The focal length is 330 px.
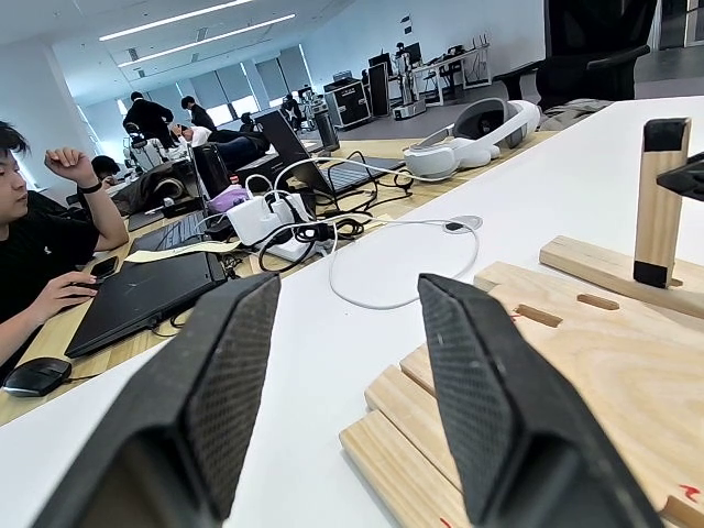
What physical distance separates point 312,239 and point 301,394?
31.5cm

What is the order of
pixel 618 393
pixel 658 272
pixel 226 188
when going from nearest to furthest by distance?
pixel 618 393, pixel 658 272, pixel 226 188

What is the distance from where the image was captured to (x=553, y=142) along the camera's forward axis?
71.5cm

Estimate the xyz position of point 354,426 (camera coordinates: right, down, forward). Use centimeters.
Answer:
(0.4, 11.7, 25.3)

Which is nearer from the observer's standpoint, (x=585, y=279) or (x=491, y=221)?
(x=585, y=279)

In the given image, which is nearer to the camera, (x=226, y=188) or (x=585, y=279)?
(x=585, y=279)

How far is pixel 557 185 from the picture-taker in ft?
1.786

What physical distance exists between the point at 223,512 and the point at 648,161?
12.76 inches

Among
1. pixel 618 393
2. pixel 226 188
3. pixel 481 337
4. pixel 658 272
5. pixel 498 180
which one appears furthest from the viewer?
pixel 226 188

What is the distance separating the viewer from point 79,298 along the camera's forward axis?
78.8cm

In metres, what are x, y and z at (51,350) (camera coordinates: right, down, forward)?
(-0.553, 0.145, 0.617)

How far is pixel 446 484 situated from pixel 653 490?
0.104m

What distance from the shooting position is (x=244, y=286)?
0.271ft

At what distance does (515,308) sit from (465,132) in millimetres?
688

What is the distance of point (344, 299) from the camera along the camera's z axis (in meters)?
0.450

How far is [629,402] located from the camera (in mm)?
207

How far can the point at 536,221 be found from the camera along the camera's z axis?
1.544ft

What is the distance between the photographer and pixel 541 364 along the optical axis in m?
0.059

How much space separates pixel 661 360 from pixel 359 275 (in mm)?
335

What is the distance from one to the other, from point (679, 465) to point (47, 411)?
626 millimetres

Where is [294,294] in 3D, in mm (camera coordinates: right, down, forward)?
(-84, 32, 503)

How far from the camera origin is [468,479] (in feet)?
0.221

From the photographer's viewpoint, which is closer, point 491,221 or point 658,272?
point 658,272
